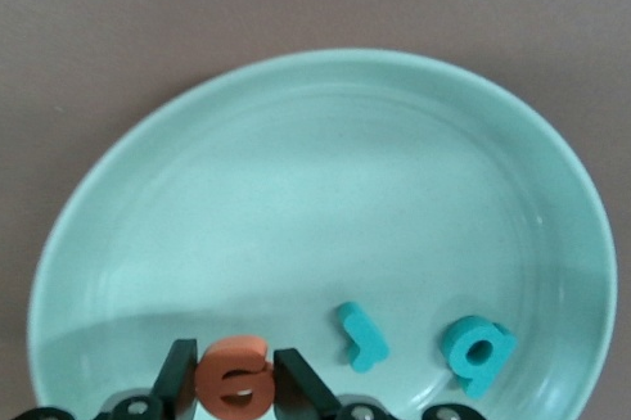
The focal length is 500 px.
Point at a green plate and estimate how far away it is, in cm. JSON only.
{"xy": [307, 183], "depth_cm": 17.2}
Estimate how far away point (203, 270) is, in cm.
17.8
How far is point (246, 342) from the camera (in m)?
0.148
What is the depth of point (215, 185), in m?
0.169
